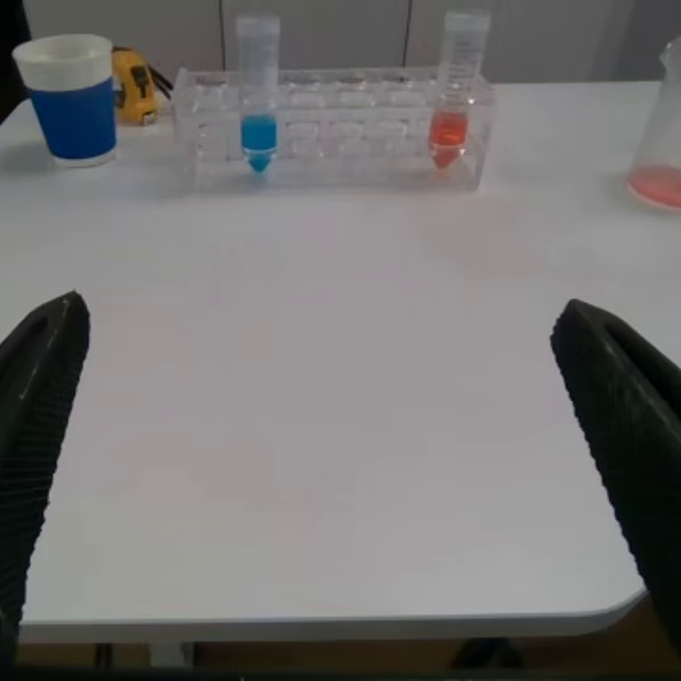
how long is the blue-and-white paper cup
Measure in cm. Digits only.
10.6
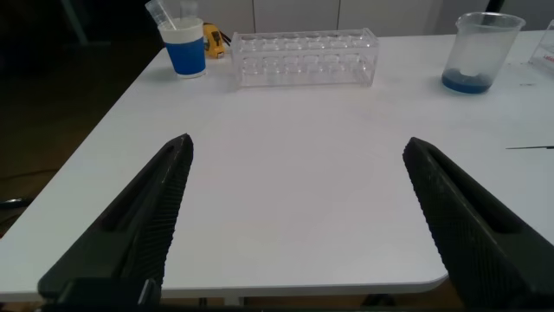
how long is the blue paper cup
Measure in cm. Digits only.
9.8
